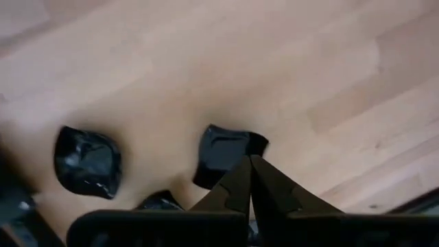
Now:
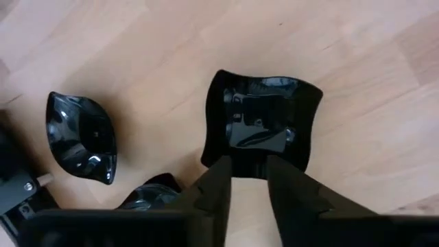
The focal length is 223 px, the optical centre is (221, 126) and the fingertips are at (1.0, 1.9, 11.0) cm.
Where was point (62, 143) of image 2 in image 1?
[74, 166]
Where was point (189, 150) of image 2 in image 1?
[176, 172]
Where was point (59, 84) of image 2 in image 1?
[62, 116]
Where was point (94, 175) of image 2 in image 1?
[98, 193]
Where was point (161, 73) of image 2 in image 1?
[159, 116]
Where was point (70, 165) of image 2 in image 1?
[76, 186]
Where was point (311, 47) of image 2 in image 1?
[262, 110]
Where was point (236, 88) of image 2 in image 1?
[218, 136]
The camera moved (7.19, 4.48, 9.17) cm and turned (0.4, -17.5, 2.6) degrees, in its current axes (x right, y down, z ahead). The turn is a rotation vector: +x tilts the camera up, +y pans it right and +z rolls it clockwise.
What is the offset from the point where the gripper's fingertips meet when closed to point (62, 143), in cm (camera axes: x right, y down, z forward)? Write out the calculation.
Match in image 1: (74, 166)
Lens distortion: small
Without the rotation = (74, 166) rotated by (-0.4, 17.5, -2.6) degrees = (159, 167)
Parallax in x = 159 - 62 = 97 px
Pixels from centre = 159 - 221 = -62 px
Depth = (focal length * move right - pixels from centre * move ahead) / parallax = (223 * 7.19 - (-62) * 9.17) / 97 = (1603.37 - (-568.54)) / 97 = 2171.91 / 97 = 22.4 cm
Right of the camera: about -16.2 cm
Down from the camera: about 1.7 cm
From the fingertips = (right, down, depth) - fingertips = (-16.2, 1.7, 22.4) - (1.0, 1.9, 11.0) = (-17.2, -0.2, 11.4) cm
Between the fingers? no
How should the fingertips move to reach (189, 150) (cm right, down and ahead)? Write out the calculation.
Match in image 1: (176, 172)
Lens distortion: small
Without the rotation = (176, 172) rotated by (-0.4, 17.5, -2.6) degrees = (247, 173)
Parallax in x = 247 - 189 = 58 px
Pixels from centre = 247 - 221 = 26 px
Depth = (focal length * move right - pixels from centre * move ahead) / parallax = (223 * 7.19 - 26 * 9.17) / 58 = (1603.37 - 238.42) / 58 = 1364.95 / 58 = 23.5 cm
Right of the camera = (x - centre x) * depth / focal length = (189 - 221) * 23.5 / 223 = -3.4 cm
Down from the camera = (y - centre y) * depth / focal length = (150 - 126) * 23.5 / 223 = 2.5 cm
From the fingertips = (right, down, depth) - fingertips = (-3.4, 2.5, 23.5) - (1.0, 1.9, 11.0) = (-4.4, 0.6, 12.5) cm
Between the fingers? no
